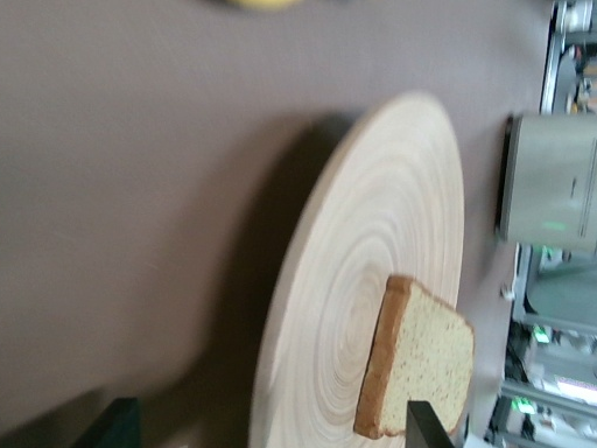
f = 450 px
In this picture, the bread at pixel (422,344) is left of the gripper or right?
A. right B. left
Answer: A.
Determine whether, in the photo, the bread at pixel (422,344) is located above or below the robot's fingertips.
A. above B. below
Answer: A.
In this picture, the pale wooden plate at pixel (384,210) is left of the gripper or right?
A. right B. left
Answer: A.
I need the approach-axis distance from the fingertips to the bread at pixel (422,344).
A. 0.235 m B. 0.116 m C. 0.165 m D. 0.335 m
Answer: C.
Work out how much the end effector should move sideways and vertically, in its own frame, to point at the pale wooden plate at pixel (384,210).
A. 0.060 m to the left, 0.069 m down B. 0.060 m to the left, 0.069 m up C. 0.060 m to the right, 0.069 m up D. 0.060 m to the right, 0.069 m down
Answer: C.
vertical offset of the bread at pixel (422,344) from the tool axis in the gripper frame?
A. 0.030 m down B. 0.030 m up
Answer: A.
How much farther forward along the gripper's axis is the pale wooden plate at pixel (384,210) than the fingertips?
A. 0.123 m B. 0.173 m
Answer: A.
